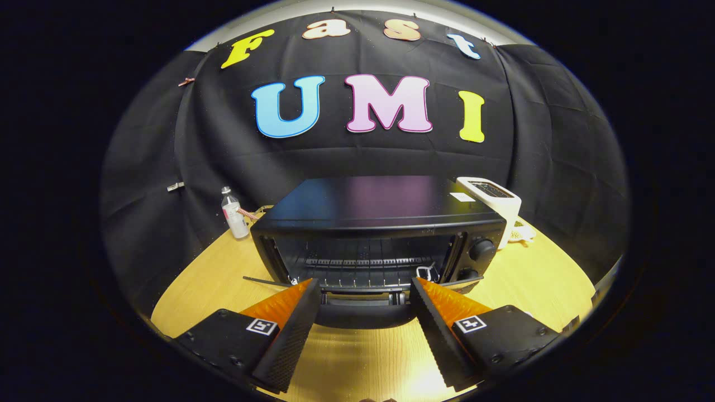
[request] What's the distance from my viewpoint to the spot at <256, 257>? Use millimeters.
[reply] I'd estimate 422 millimeters.
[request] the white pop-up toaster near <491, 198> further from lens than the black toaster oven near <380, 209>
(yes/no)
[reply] Yes
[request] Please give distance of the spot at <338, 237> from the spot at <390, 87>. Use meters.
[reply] About 0.741 meters apart.
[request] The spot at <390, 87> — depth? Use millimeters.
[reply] The spot at <390, 87> sits about 594 millimeters away.
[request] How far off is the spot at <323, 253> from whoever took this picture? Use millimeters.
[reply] Approximately 353 millimeters.
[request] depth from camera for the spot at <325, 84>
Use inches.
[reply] Roughly 22.6 inches from the viewpoint.
